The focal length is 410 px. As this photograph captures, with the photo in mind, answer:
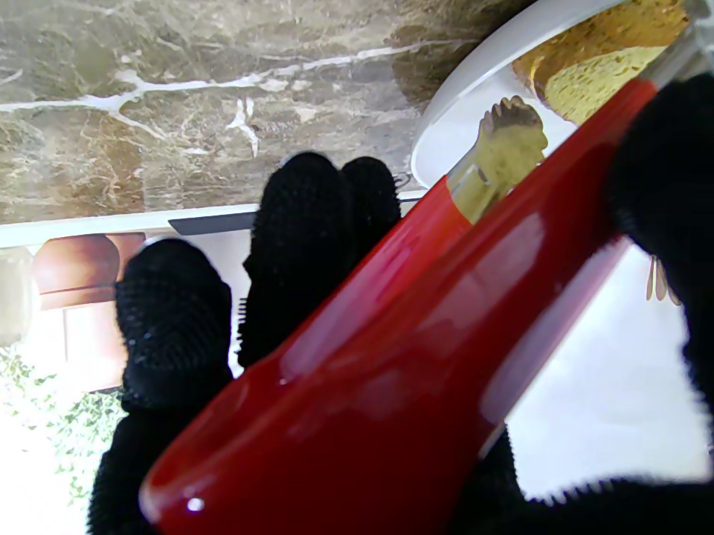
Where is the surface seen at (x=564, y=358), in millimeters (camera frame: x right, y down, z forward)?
(283, 124, 545)

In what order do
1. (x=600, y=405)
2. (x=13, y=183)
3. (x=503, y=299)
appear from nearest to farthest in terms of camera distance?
(x=503, y=299), (x=13, y=183), (x=600, y=405)

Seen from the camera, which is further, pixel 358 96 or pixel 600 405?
pixel 600 405

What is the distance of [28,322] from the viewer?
42.6cm

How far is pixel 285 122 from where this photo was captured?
0.265m

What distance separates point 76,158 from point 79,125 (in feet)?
0.148

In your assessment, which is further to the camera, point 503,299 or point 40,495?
point 40,495

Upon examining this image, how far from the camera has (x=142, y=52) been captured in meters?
0.186

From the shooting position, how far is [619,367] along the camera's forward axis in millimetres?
554

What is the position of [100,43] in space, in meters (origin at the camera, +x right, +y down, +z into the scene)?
(-0.111, -0.097, 0.177)

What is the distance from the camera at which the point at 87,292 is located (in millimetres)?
442

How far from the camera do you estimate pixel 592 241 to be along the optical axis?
0.265 feet

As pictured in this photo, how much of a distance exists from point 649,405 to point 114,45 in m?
0.683

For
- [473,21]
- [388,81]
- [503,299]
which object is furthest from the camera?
[388,81]

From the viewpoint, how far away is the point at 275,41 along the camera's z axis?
0.192 metres

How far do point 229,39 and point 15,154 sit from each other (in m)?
0.170

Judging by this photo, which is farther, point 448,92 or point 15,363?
point 15,363

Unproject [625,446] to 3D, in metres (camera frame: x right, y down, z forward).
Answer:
(0.350, 0.233, 0.517)

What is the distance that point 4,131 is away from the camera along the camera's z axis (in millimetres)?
230

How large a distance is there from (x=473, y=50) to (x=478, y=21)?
0.022m

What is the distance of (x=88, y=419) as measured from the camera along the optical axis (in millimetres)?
422

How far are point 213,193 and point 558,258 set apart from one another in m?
0.339

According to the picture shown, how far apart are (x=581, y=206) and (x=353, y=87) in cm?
18.9
